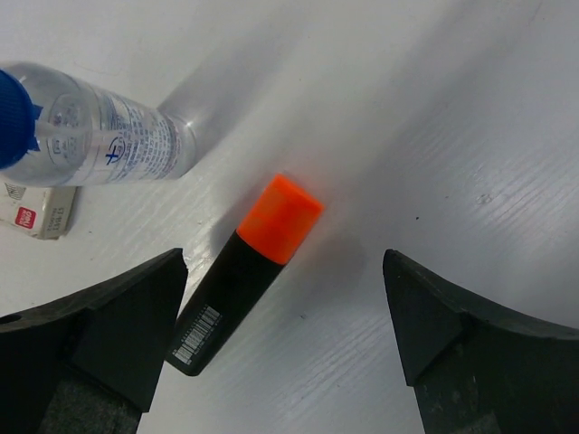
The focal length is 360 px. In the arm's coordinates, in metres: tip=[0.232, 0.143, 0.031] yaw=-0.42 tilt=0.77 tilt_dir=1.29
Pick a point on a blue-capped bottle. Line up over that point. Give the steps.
Blue-capped bottle: pixel (71, 133)
Where the gripper would land: (285, 257)
Gap right in the picture ≈ -0.043 m
Gap up in the picture ≈ 0.047 m
Picture right, in the arm's axes = (cos(yaw), sin(yaw)) = (cos(-0.42), sin(-0.42)) = (0.913, -0.408)
Picture up, in the arm's axes = (-sin(yaw), cos(yaw)) = (0.408, 0.913)
Move = gap right · picture right + gap up · picture up = -0.043 · (0.913, -0.408) + 0.047 · (0.408, 0.913) = (-0.020, 0.060) m
Goal = tip + move = (0.232, 0.143) + (-0.020, 0.060) = (0.212, 0.203) m
Length of the move = √((-0.020)² + 0.060²) = 0.063 m
Lined up before moving (within 0.02 m)? 0.063 ≥ 0.02, so no
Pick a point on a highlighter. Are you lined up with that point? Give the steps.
Highlighter: pixel (284, 214)
Where the gripper would land: (285, 257)
Gap right in the picture ≈ -0.001 m
Gap up in the picture ≈ 0.019 m
Picture right, in the arm's axes = (cos(yaw), sin(yaw)) = (cos(-0.42), sin(-0.42)) = (0.913, -0.408)
Picture up, in the arm's axes = (-sin(yaw), cos(yaw)) = (0.408, 0.913)
Move = gap right · picture right + gap up · picture up = -0.001 · (0.913, -0.408) + 0.019 · (0.408, 0.913) = (0.007, 0.018) m
Goal = tip + move = (0.232, 0.143) + (0.007, 0.018) = (0.239, 0.161) m
Length of the move = √(0.007² + 0.018²) = 0.019 m
Lined up (within 0.02 m)? 0.019 < 0.02, so yes
